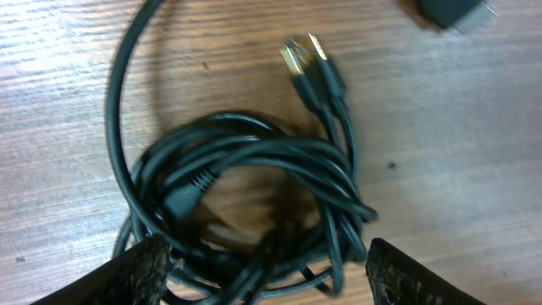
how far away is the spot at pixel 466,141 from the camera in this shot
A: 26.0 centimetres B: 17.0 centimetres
B
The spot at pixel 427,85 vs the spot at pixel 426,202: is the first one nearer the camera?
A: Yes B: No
A
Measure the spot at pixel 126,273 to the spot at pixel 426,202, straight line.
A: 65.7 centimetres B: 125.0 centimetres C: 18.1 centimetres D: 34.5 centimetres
C
